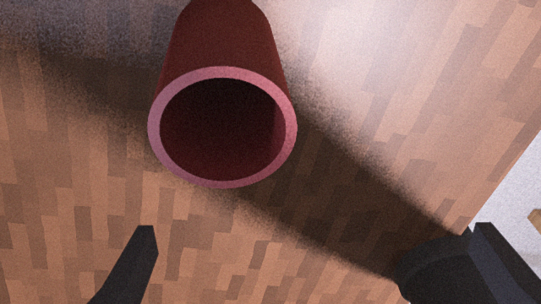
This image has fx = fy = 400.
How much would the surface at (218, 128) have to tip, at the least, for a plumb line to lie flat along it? approx. 1 deg
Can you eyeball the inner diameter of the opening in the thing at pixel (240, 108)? approx. 5.2cm
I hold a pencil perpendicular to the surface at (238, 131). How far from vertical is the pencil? approx. 89 deg
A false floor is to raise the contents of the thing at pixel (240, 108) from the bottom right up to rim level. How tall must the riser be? approx. 9.1cm
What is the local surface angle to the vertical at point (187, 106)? approx. 1 deg
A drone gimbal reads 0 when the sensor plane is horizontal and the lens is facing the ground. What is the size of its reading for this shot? approx. 38 deg
